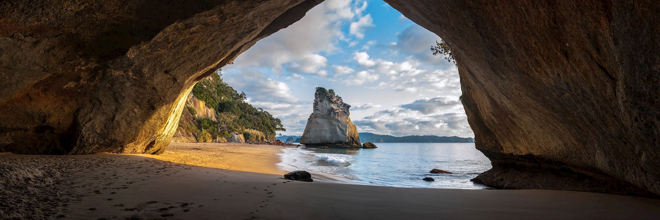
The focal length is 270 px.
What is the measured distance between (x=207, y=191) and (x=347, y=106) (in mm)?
54555

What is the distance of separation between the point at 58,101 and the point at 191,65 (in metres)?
3.96

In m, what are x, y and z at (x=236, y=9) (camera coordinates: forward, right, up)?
(7.33, -2.56, 2.77)

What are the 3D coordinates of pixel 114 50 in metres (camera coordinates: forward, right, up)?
(7.67, -6.17, 1.70)

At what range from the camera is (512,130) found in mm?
7723

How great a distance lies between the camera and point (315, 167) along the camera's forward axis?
15.3m

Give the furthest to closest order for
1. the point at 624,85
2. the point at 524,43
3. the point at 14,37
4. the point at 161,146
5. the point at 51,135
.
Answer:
the point at 161,146
the point at 51,135
the point at 14,37
the point at 524,43
the point at 624,85

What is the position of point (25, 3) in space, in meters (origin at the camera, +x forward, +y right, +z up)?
(5.15, -5.87, 2.05)

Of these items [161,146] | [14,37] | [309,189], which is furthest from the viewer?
[161,146]

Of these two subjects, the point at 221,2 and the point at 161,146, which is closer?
the point at 221,2

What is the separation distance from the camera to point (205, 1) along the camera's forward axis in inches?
275

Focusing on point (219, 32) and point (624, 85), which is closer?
point (624, 85)

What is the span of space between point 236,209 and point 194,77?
864 cm

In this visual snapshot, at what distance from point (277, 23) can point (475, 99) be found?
307 inches

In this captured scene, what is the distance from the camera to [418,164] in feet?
67.1

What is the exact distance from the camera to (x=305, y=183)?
19.0ft

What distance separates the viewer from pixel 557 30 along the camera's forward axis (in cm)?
327

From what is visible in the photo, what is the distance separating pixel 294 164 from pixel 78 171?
11.3 metres

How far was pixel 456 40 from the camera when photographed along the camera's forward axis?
19.2 ft

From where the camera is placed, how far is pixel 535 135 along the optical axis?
258 inches

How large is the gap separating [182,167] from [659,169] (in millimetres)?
9004

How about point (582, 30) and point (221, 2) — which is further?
point (221, 2)

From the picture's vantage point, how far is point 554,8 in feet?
10.2
